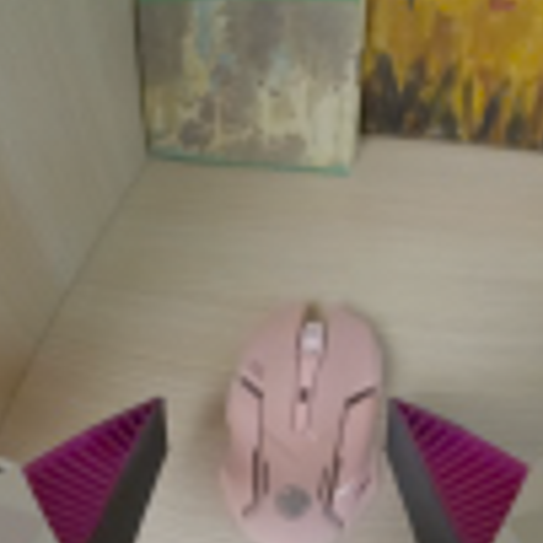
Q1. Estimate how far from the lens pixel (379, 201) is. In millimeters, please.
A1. ~323 mm

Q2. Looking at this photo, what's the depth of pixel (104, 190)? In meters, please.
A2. ~0.321 m

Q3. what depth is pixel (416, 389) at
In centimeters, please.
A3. ~22.6 cm

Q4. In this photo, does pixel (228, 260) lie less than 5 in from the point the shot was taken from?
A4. no

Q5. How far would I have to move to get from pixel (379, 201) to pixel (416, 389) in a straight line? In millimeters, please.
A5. ~146 mm

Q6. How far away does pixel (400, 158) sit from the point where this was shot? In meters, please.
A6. ~0.354 m

